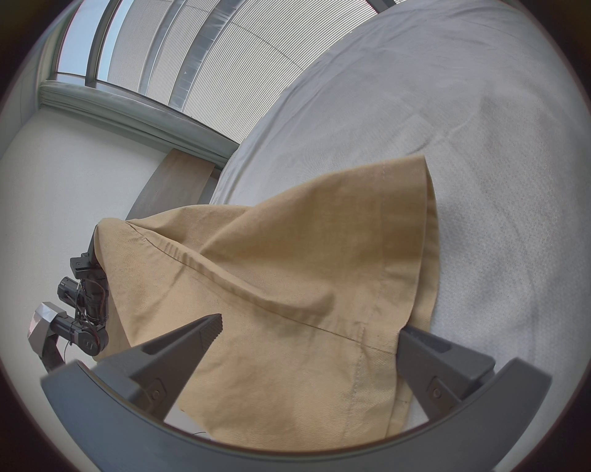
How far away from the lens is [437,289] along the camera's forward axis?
0.06 m

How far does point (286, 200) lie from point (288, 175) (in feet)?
0.48

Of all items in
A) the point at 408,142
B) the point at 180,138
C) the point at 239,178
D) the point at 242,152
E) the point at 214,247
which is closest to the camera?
the point at 408,142

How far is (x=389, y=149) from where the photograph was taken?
107 mm

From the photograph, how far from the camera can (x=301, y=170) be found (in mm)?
205

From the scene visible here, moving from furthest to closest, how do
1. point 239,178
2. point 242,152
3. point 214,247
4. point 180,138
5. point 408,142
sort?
point 180,138 → point 242,152 → point 239,178 → point 214,247 → point 408,142

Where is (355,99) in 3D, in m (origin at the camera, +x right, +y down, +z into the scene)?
(0.079, -0.180, 0.162)

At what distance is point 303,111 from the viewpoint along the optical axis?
0.29 meters

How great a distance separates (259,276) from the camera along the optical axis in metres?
0.12

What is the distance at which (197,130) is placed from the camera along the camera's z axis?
0.90m

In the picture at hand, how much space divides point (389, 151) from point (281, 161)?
0.675 ft

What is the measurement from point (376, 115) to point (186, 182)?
49.51 inches

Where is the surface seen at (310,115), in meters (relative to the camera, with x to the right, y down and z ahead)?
(0.029, -0.223, 0.251)

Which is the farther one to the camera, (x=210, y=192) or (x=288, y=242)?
(x=210, y=192)

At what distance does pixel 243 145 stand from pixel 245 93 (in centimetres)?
37.9

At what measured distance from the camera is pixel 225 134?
1048 mm

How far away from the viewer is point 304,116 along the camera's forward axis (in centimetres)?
27.1

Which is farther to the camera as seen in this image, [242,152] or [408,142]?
[242,152]

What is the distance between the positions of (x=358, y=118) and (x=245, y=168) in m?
0.43

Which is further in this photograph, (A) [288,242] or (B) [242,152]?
(B) [242,152]

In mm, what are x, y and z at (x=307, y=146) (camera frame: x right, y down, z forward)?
(18, -133, 216)

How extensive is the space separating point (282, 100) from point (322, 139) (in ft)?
2.07

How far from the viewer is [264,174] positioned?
31.9cm
